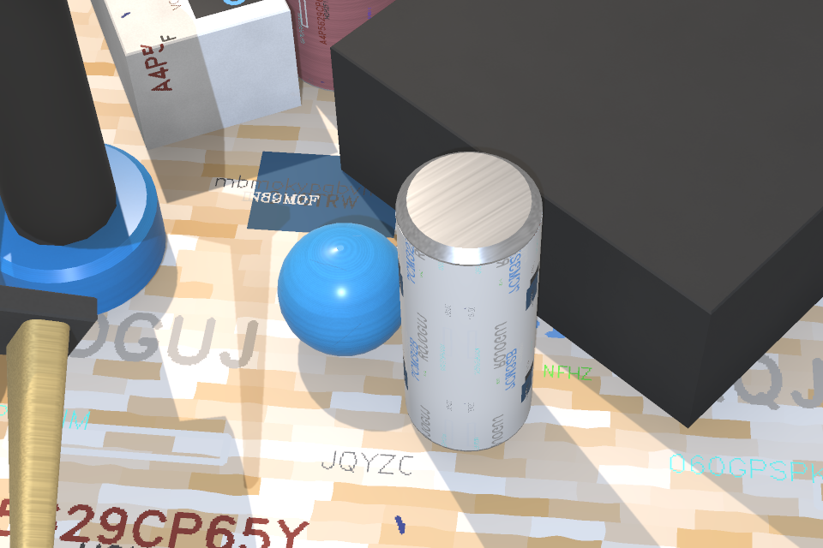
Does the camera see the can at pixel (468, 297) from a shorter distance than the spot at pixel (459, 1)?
yes
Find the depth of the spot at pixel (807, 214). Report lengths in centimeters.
65.0
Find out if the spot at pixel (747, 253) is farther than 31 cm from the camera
yes
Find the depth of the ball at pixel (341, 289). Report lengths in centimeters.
67.2
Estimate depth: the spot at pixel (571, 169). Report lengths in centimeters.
66.7
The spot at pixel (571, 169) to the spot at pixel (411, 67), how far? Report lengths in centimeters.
8.8
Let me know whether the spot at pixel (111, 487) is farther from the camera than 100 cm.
no
